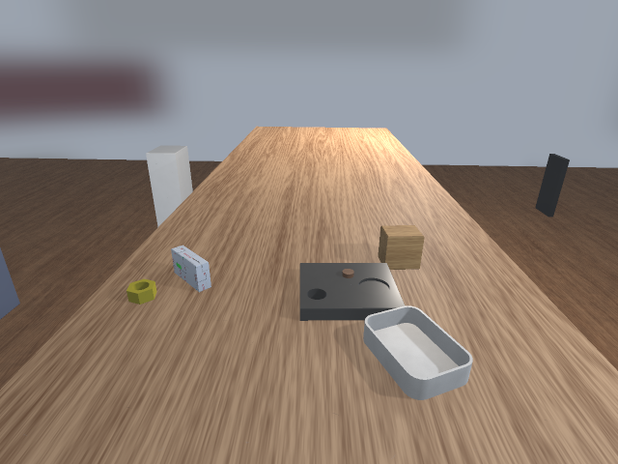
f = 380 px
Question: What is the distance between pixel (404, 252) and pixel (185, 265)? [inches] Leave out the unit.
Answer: 12.5

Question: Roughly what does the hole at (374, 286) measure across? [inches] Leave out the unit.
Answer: 1.6

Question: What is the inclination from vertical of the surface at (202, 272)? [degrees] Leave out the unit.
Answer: 0

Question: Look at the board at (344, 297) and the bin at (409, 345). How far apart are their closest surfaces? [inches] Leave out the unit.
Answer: 0.2

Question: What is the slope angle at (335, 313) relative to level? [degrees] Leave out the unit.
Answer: 88

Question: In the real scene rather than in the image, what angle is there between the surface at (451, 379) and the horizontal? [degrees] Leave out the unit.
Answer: 90

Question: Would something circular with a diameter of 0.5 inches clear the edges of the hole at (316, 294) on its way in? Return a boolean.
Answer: True

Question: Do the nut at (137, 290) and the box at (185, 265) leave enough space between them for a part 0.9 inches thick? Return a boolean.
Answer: True

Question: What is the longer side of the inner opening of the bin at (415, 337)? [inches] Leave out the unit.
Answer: 3.9

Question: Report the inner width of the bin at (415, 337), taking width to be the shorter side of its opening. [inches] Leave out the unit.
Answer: 2.7

